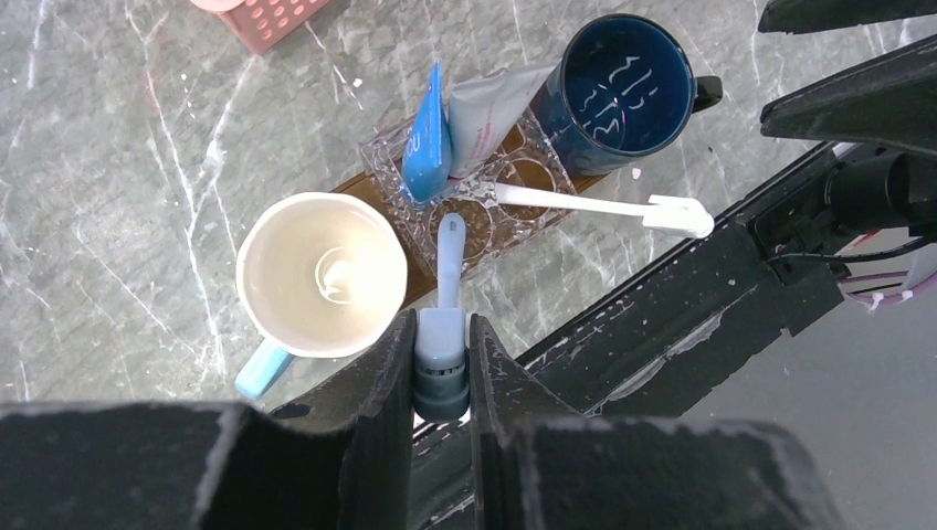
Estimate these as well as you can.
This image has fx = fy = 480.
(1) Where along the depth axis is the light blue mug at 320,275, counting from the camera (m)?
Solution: 0.320m
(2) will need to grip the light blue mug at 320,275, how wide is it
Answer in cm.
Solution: 7.9cm
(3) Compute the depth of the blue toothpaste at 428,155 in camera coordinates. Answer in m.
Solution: 0.222m
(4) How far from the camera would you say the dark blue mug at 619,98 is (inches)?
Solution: 14.1in
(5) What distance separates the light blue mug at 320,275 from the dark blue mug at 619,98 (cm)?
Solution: 25.4cm
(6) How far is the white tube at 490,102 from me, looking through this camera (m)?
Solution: 0.222m
